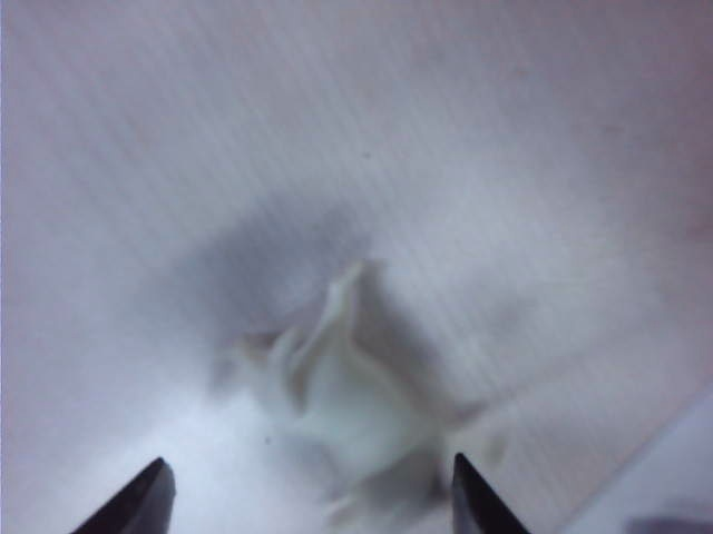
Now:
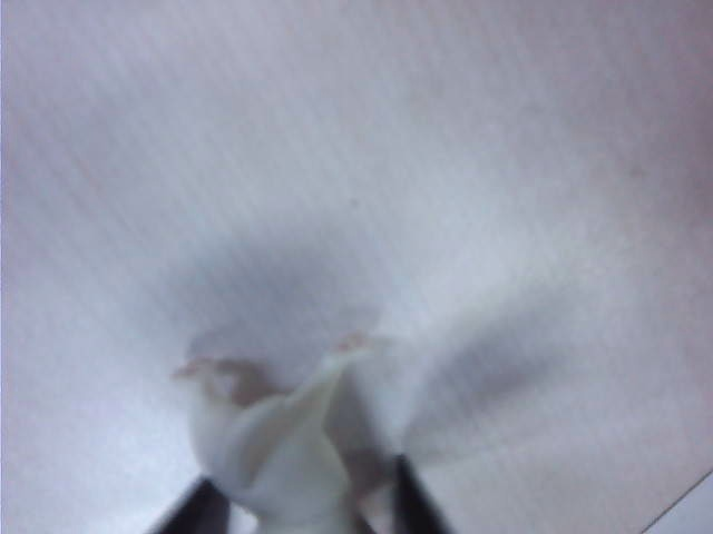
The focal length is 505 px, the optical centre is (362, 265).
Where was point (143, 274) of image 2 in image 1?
[185, 222]
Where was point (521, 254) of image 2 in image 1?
[513, 202]
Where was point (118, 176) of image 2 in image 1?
[166, 135]
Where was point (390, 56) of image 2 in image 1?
[397, 28]
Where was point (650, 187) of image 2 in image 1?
[623, 141]
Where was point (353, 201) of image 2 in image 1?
[366, 156]
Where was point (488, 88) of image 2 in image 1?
[481, 55]
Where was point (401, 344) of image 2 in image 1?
[409, 285]
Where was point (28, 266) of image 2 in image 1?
[86, 215]
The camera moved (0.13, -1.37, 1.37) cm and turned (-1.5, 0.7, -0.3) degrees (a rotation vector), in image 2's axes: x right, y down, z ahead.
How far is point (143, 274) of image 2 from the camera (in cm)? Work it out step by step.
Match in image 1: (185, 222)
Lens distortion: small
Without the rotation = (185, 222) rotated by (1.5, -0.7, 0.3) degrees = (178, 207)
Disparity in y = 207 − 274 = -67 px
Pixels from centre = 207 − 265 = -58 px
Depth = (focal length × move down − pixels from centre × move ahead) / disparity = (505 × (-1.37) − (-58) × 1.37) / (-67) = (-691.85 − (-79.46)) / (-67) = -612.39 / (-67) = 9.1 cm
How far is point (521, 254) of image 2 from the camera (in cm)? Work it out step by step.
Match in image 1: (513, 202)
Lens distortion: small
Without the rotation = (513, 202) rotated by (1.5, -0.7, 0.3) degrees = (507, 190)
Disparity in y = 190 − 254 = -64 px
Pixels from centre = 190 − 265 = -75 px
Depth = (focal length × move down − pixels from centre × move ahead) / disparity = (505 × (-1.37) − (-75) × 1.37) / (-64) = (-691.85 − (-102.75)) / (-64) = -589.1 / (-64) = 9.2 cm
